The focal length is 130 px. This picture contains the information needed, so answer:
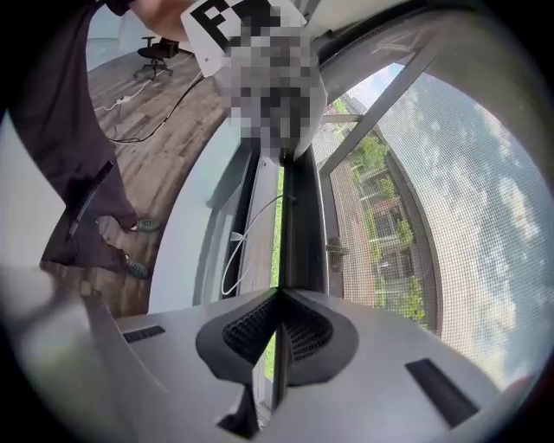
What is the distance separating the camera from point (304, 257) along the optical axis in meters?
0.112

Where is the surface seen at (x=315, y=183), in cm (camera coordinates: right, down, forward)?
(3.7, -4.1, 13.0)

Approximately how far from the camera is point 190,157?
1.097 m

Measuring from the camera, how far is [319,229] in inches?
4.49

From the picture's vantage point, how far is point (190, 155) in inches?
42.92

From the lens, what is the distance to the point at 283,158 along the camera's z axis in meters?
0.149

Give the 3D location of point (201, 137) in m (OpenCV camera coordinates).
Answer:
(-0.894, -0.982, 1.196)

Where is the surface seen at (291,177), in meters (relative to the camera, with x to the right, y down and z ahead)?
(0.013, -0.052, 0.144)

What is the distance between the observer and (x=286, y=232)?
123 mm

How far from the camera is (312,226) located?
11.8cm

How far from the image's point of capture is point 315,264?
0.107 m

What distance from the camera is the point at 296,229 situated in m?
0.123
